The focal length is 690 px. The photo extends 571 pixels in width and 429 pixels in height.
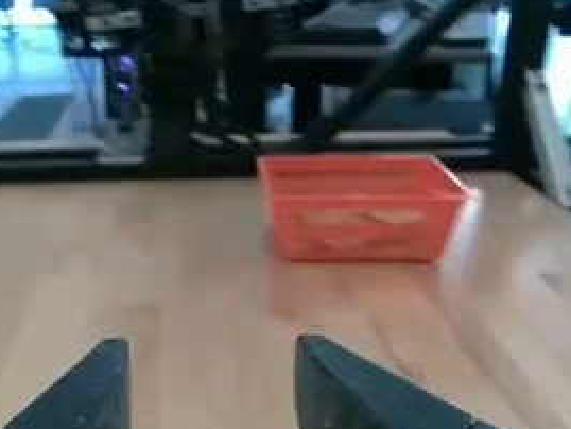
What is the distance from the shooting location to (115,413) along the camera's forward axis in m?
0.080

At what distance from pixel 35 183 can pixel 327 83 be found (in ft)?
2.100

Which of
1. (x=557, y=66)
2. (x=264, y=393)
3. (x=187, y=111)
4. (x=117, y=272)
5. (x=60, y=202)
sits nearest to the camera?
(x=264, y=393)

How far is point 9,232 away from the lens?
0.586 metres

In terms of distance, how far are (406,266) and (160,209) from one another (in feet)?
0.771

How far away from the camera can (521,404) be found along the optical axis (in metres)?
0.396

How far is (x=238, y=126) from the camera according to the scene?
30.81 inches

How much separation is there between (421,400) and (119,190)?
0.644 meters

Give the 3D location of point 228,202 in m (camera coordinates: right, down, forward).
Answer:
(-0.058, -0.011, 0.675)

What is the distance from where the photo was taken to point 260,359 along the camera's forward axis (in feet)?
1.372

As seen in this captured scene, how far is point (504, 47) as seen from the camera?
0.762m

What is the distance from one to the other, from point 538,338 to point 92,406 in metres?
0.430

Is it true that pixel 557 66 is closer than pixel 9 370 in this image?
No

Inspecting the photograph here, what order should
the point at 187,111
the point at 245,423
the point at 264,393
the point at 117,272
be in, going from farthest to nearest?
the point at 187,111 → the point at 117,272 → the point at 264,393 → the point at 245,423

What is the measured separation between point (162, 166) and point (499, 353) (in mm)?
414

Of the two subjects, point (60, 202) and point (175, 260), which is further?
point (60, 202)

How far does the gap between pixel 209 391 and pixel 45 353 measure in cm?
10.9

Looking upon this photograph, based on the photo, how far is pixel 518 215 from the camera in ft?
2.188

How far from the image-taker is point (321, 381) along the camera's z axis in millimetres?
94

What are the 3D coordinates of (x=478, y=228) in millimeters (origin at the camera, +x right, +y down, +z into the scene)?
(160, 13, 636)

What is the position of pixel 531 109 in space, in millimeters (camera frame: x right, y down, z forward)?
(239, -104, 756)

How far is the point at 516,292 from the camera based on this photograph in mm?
524

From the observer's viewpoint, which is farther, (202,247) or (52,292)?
(202,247)
